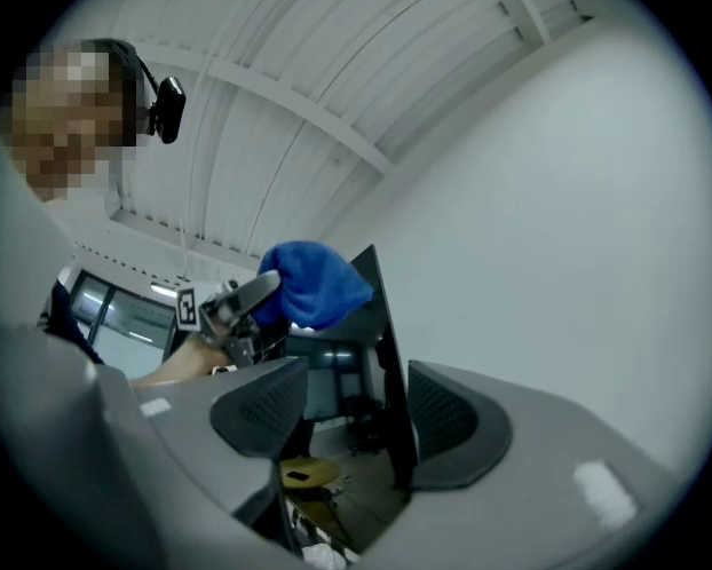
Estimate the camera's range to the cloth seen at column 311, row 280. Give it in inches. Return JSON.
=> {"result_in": 8.6}
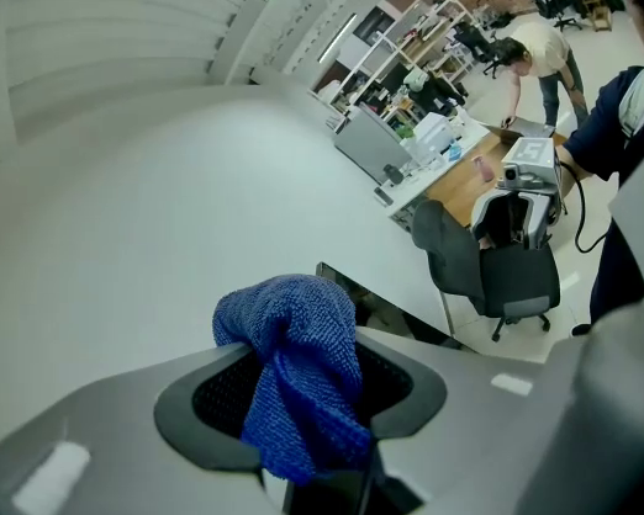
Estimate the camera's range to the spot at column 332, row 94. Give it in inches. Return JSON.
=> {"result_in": 128.1}
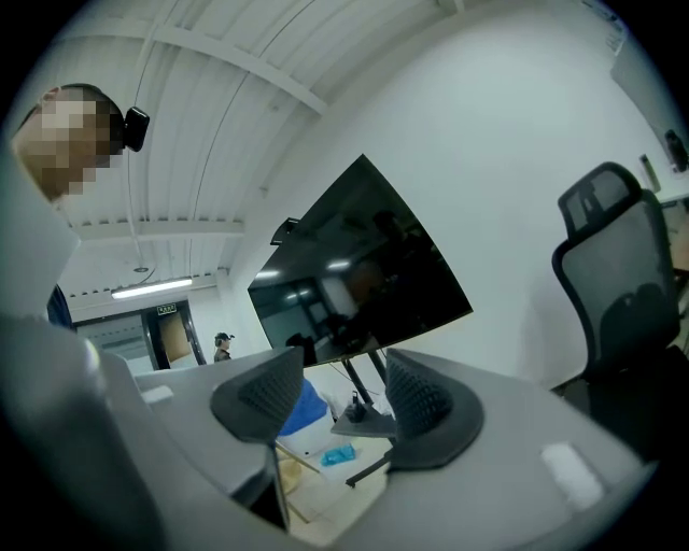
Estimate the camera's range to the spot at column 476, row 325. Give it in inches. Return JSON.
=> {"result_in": 28.7}
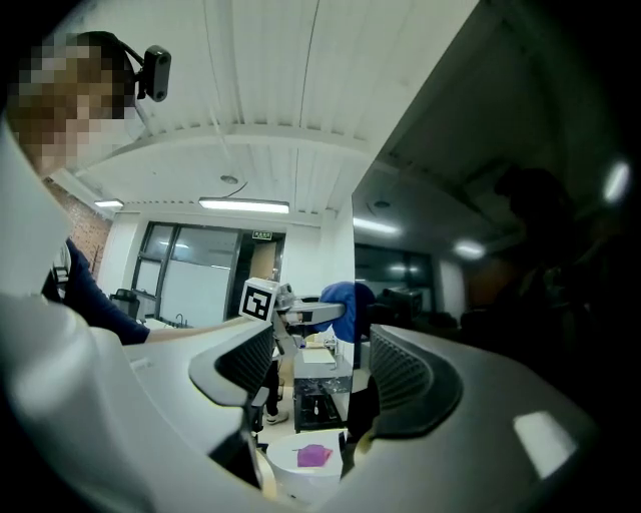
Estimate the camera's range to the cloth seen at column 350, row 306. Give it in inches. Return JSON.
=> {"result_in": 10.4}
